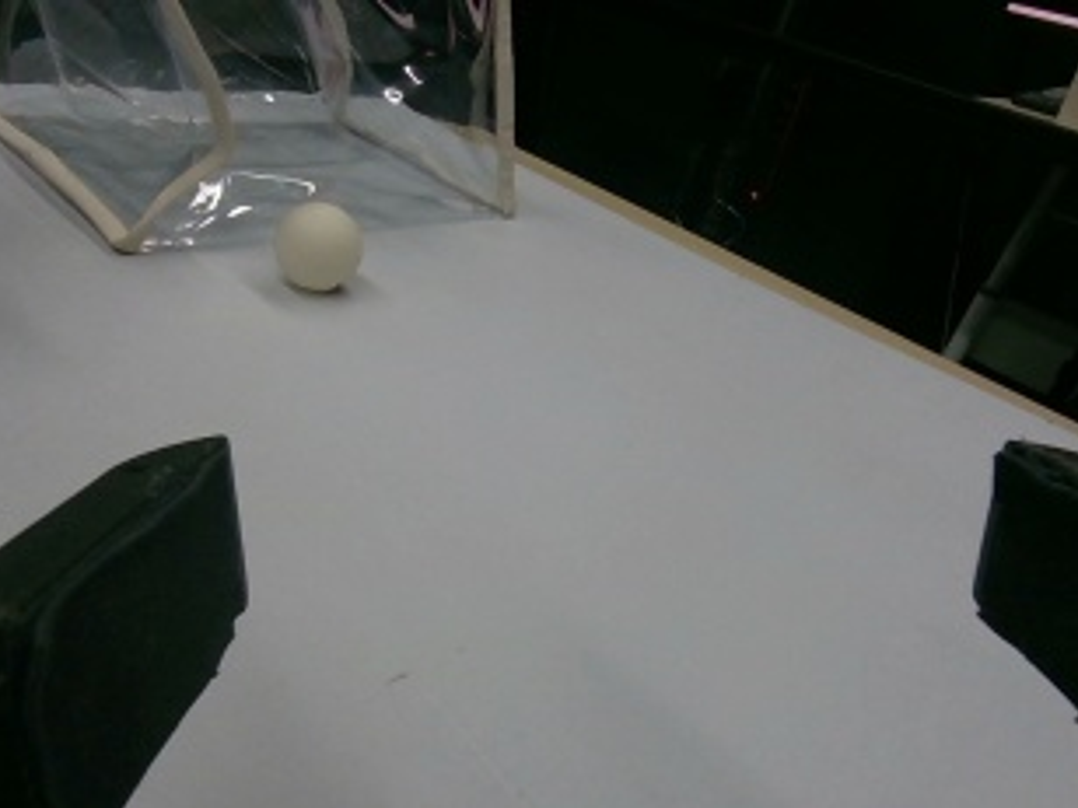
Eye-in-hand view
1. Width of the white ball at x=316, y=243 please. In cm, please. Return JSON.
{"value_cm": 3.8}
